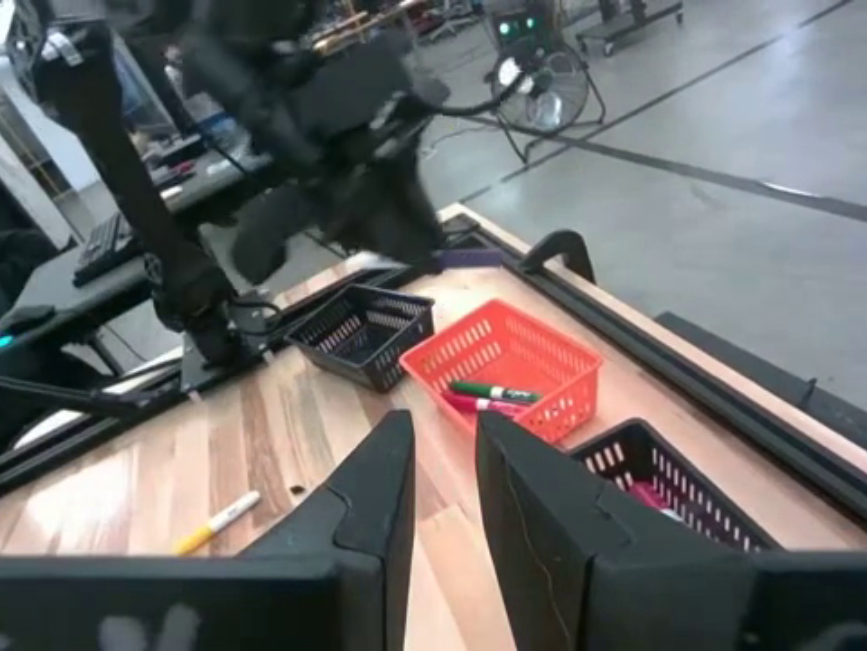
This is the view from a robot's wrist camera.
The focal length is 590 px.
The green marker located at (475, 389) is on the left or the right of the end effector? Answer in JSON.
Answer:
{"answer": "right"}
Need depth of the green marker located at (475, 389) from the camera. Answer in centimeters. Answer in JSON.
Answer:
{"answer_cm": 51.9}
